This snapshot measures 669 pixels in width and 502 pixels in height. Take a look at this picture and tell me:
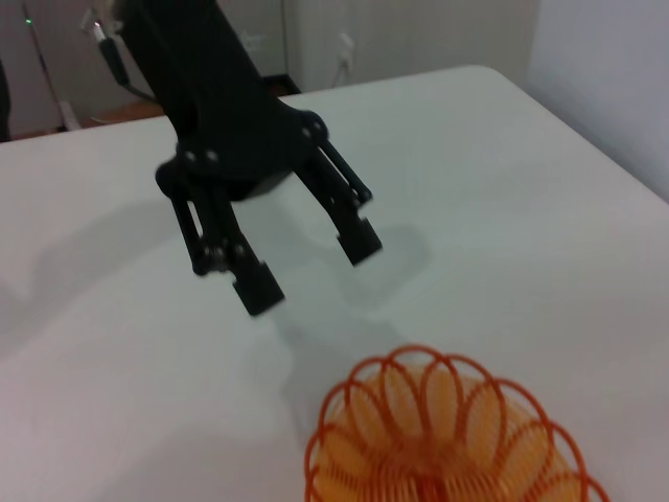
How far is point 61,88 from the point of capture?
1.842 metres

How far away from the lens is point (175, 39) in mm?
280

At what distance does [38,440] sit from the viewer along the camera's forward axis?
37.7 centimetres

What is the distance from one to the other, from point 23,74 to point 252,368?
1686mm

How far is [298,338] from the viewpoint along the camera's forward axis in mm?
442

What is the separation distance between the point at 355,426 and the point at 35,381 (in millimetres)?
217

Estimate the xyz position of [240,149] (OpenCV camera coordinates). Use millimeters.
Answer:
(-44, -45, 278)

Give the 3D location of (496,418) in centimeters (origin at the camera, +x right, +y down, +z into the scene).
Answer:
(8.3, 8.9, 34.2)

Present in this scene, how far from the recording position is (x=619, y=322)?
1.525 ft

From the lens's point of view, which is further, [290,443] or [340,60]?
[340,60]

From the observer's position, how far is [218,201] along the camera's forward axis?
278mm

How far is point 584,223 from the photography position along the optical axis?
0.553 m

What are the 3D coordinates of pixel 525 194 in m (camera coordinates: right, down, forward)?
(0.168, -0.054, 0.583)

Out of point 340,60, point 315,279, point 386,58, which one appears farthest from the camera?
point 340,60

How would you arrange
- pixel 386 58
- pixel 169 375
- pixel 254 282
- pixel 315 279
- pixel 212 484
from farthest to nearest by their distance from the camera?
pixel 386 58
pixel 315 279
pixel 169 375
pixel 212 484
pixel 254 282

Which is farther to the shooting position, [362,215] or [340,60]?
[340,60]

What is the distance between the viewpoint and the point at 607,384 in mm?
422

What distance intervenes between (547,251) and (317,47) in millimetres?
1340

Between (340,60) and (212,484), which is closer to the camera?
(212,484)

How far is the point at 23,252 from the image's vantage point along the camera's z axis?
503 mm

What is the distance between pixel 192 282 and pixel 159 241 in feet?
0.196

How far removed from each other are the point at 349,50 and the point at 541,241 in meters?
1.038

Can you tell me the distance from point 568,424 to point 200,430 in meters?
0.227
